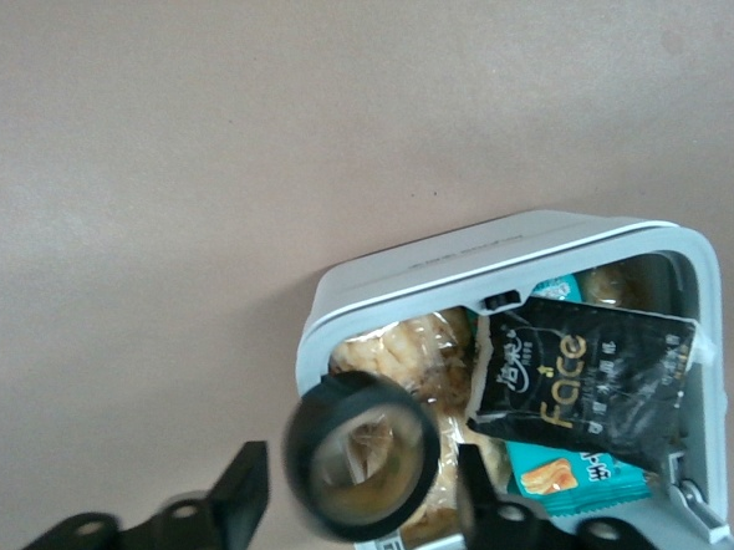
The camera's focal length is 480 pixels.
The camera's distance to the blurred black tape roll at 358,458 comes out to 6in.
